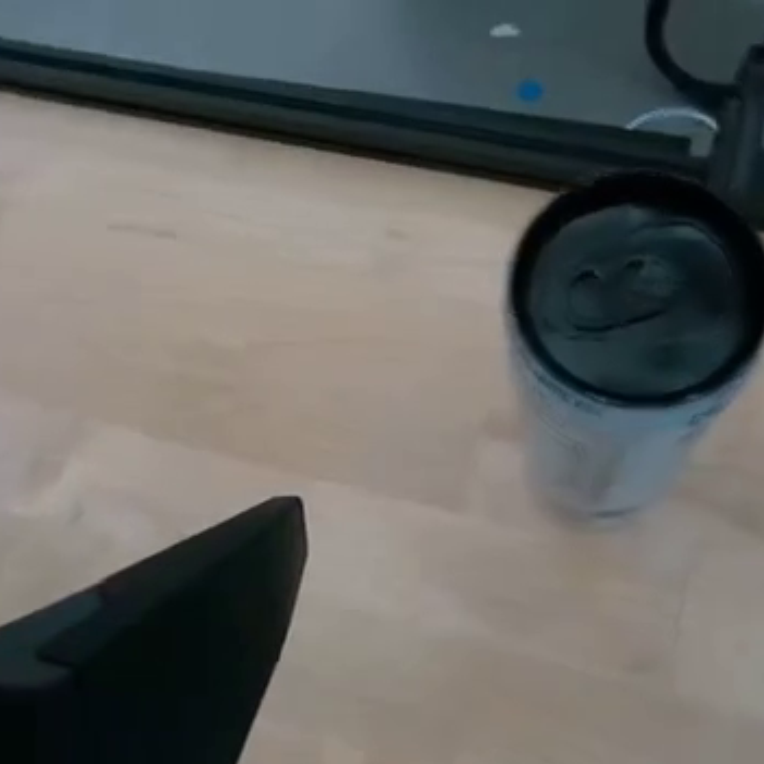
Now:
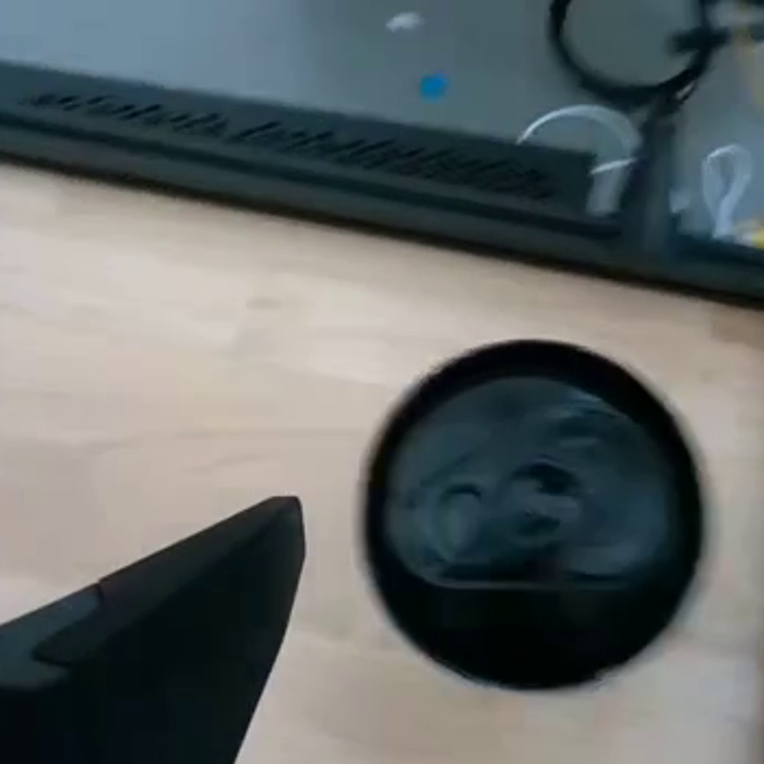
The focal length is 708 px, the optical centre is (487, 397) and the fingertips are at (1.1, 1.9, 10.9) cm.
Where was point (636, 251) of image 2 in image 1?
[726, 188]
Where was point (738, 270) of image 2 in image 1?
out of view
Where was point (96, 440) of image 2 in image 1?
[257, 340]
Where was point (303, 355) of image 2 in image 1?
[427, 278]
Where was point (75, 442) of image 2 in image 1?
[239, 341]
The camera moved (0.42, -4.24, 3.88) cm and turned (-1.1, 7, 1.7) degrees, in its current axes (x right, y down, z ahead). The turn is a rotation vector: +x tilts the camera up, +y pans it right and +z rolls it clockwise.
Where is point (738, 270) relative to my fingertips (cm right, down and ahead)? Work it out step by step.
Same point in image 1: out of view, so can't triangulate
Estimated depth ≈ 27.3 cm
Right of the camera = (x - centre x) · depth / focal length = (738 - 487) · 27.3 / 708 = 9.7 cm
Down from the camera = (y - centre y) · depth / focal length = (270 - 397) · 27.3 / 708 = -4.9 cm
Offset = (right, down, depth) - fingertips = (9.7, -4.9, 27.3) - (1.1, 1.9, 10.9) = (8.6, -6.8, 16.4) cm
Between the fingers? no
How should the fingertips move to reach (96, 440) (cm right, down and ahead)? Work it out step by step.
Same point in image 1: (257, 340)
Lens distortion: small
Without the rotation = (257, 340) rotated by (1.1, -7, -1.7) degrees = (154, 332)
Shift in y = 332 - 440 = -108 px
Pixels from centre = 332 - 397 = -65 px
Depth = (focal length · move down - pixels from centre · move ahead) / shift = (708 · (-4.24) - (-65) · 3.88) / (-108) = (-3001.92 - (-252.2)) / (-108) = -2749.72 / (-108) = 25.5 cm
Right of the camera = (x - centre x) · depth / focal length = (96 - 487) · 25.5 / 708 = -14.1 cm
Down from the camera = (y - centre y) · depth / focal length = (440 - 397) · 25.5 / 708 = 1.5 cm
Offset = (right, down, depth) - fingertips = (-14.1, 1.5, 25.5) - (1.1, 1.9, 10.9) = (-15.2, -0.4, 14.6) cm
Between the fingers? no
